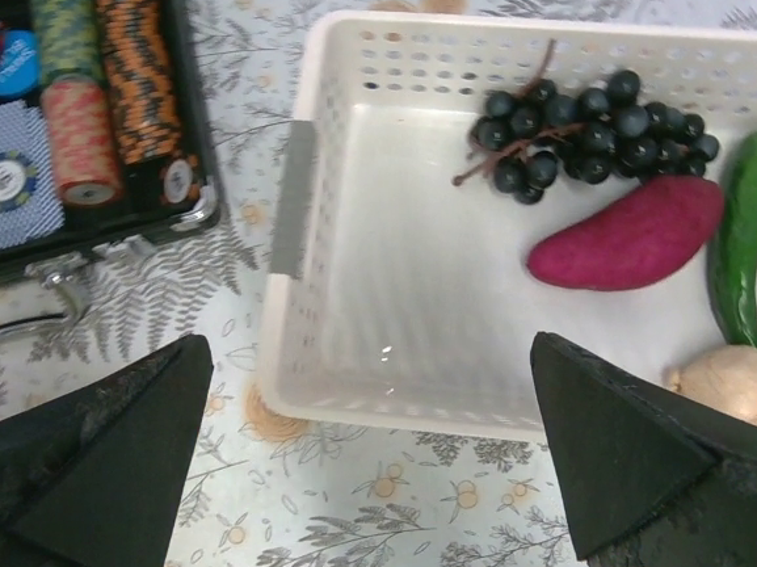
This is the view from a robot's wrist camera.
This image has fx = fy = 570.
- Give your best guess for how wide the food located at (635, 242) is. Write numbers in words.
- five centimetres
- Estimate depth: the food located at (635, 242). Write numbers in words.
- thirty centimetres
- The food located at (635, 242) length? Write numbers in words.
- ten centimetres
